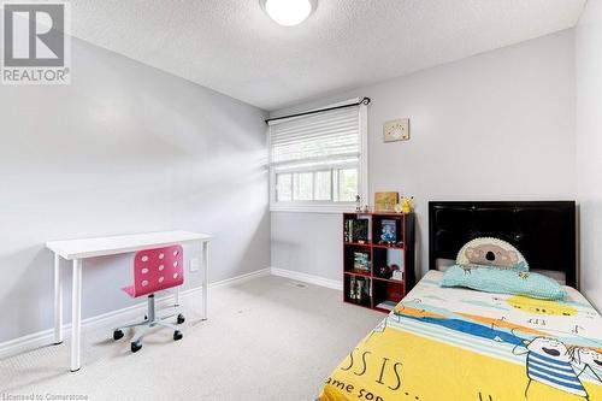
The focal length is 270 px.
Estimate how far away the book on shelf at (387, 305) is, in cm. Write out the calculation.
Endpoints: (376, 306), (397, 303)
Physical size ~ 22.0 cm
Size in the image = sqrt((397 - 376)**2 + (306 - 303)**2) = 21 px
Distance from the camera = focal length * physical size / size in the image = 270 * 22.0 / 21 = 282.9 cm
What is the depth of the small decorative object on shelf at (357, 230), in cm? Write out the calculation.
Endpoints: (343, 230), (368, 230)
Physical size ~ 27.7 cm
Size in the image = 368 - 343 = 25 px
Distance from the camera = focal length * physical size / size in the image = 270 * 27.7 / 25 = 299.2 cm
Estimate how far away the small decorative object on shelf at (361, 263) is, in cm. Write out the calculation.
Endpoints: (361, 251), (361, 271)
Physical size ~ 21.8 cm
Size in the image = 271 - 251 = 20 px
Distance from the camera = focal length * physical size / size in the image = 270 * 21.8 / 20 = 294.3 cm
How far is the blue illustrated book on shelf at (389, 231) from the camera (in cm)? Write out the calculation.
Endpoints: (388, 219), (388, 243)
Physical size ~ 25.4 cm
Size in the image = 243 - 219 = 24 px
Distance from the camera = focal length * physical size / size in the image = 270 * 25.4 / 24 = 285.8 cm
